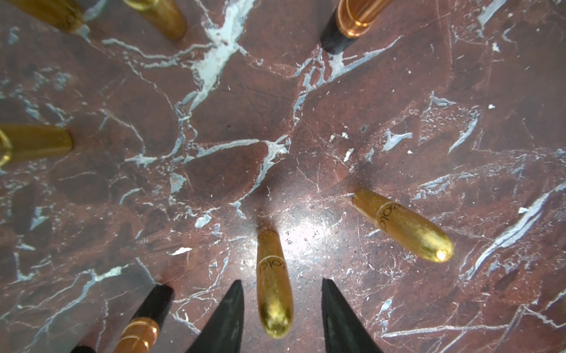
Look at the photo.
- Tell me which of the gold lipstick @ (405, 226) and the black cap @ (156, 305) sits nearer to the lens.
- the gold lipstick
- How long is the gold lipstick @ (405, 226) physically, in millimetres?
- 70 mm
